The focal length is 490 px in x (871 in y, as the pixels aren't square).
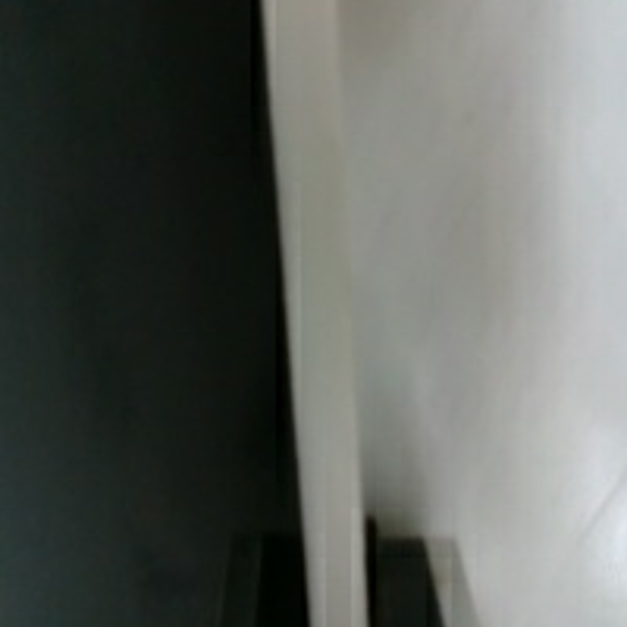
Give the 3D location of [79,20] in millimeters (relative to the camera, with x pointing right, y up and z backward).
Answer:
(-35, 25, -74)

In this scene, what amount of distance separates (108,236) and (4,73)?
0.067 ft

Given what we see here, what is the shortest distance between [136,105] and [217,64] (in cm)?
1.3

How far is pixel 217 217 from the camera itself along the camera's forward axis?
0.219 feet

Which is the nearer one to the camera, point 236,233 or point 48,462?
point 236,233

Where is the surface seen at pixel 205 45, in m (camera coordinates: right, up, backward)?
(-0.016, 0.023, -0.074)

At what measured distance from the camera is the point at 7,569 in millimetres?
95

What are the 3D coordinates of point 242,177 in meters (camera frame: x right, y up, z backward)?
(-0.009, 0.010, -0.064)

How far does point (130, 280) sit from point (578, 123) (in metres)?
0.070

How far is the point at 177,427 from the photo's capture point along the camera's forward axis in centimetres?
7.3

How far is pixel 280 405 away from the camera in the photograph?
7.2 centimetres

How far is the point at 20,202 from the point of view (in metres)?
0.080

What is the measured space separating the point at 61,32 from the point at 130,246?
20 millimetres

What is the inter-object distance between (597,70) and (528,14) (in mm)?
11

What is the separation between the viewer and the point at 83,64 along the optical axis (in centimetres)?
7.5

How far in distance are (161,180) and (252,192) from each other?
21 mm

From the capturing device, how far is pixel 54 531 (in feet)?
0.301

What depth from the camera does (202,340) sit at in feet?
0.228

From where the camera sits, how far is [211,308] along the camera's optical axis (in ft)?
0.225
